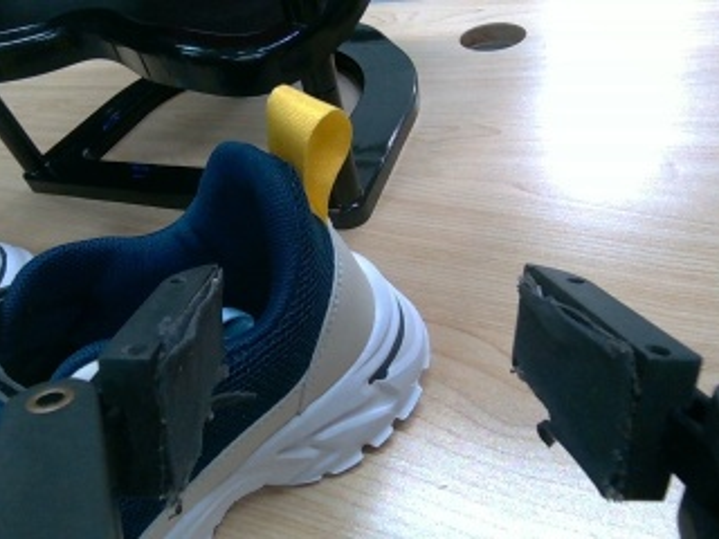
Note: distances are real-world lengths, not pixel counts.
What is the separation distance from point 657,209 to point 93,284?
0.245m

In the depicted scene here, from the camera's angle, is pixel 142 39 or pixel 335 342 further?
pixel 142 39

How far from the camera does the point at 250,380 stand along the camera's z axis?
127 mm

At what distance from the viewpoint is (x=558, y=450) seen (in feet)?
0.563

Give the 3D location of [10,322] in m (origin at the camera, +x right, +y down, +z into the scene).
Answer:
(-0.094, 0.014, 0.125)

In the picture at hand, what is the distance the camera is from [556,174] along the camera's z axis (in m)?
0.268

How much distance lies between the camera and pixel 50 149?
1.181 feet

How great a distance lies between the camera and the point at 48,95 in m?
0.470

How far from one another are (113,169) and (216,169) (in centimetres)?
22.5

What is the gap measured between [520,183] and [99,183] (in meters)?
0.268

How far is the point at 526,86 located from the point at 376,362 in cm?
25.0

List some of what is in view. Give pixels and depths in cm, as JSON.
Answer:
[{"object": "navy sneaker", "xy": [277, 320], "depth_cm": 12.9}]

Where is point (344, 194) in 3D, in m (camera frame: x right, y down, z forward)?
(-0.008, -0.039, 0.255)

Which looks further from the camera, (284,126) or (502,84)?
(502,84)

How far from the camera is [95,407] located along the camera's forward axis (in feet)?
0.200

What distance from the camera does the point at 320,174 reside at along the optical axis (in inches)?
5.60

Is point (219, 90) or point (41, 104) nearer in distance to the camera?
point (219, 90)

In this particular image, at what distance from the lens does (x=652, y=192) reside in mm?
249
